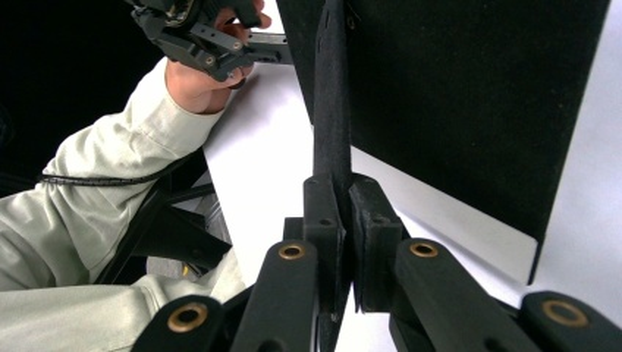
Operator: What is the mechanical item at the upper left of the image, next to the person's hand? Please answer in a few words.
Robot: A black gripper-like device
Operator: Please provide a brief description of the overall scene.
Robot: A black gripper with brass-coloured rings extends from the bottom of the view, with a long, dark strip between its jaws. A person in pale clothing is at the left, with one hand at a second black mechanical device. A large black panel or sheet lies across the upper right, above a white surface.
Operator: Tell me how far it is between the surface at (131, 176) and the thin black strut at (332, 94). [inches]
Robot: 13.4 inches.
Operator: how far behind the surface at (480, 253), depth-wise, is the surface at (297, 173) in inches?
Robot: 4.2 inches.
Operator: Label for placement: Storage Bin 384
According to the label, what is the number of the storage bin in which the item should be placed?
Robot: The item should be placed in storage bin number 384.
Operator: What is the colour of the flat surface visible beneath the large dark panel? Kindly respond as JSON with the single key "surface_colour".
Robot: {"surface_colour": "white"}
